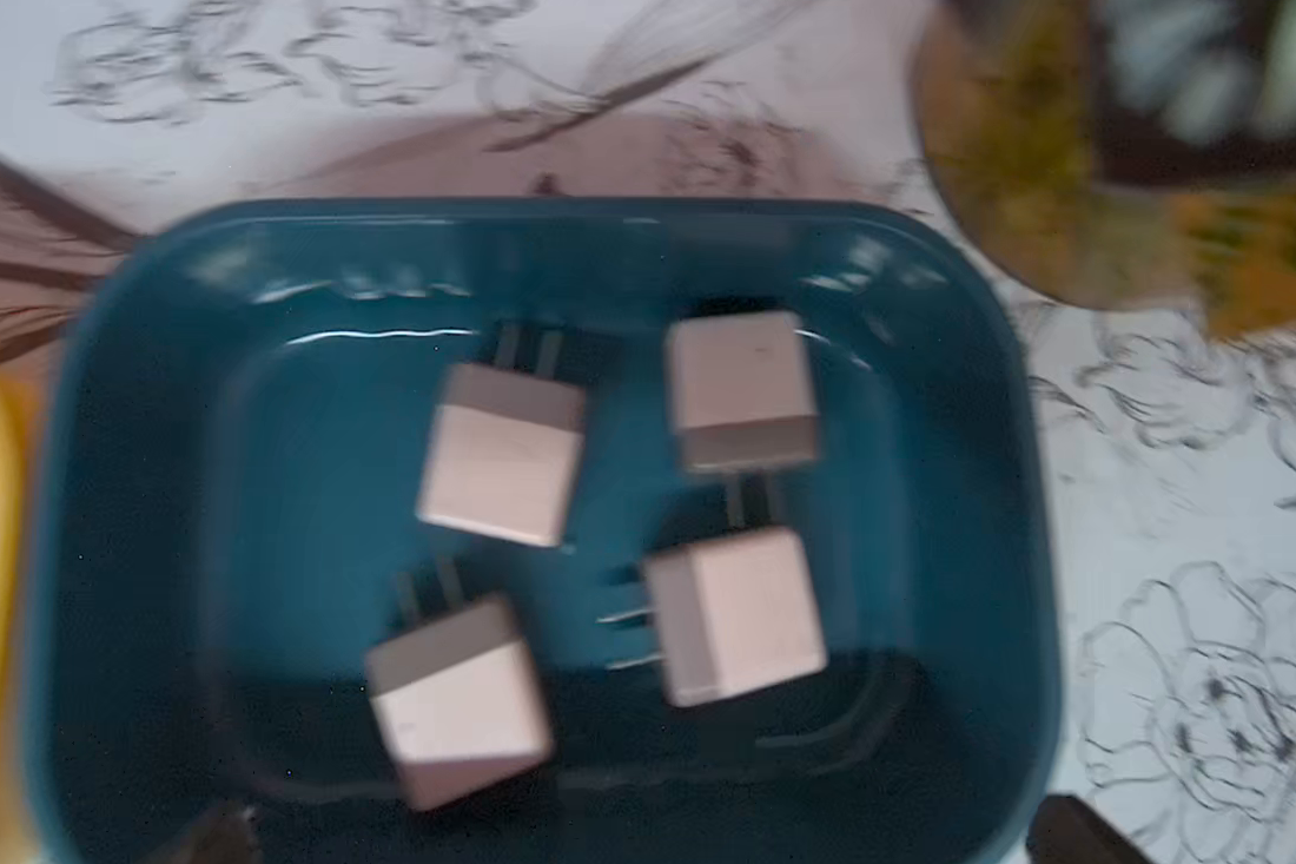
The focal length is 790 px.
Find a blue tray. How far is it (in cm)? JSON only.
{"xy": [838, 797], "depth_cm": 23.8}
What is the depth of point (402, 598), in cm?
25.0
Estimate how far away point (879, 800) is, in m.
0.233
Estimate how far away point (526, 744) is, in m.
0.220
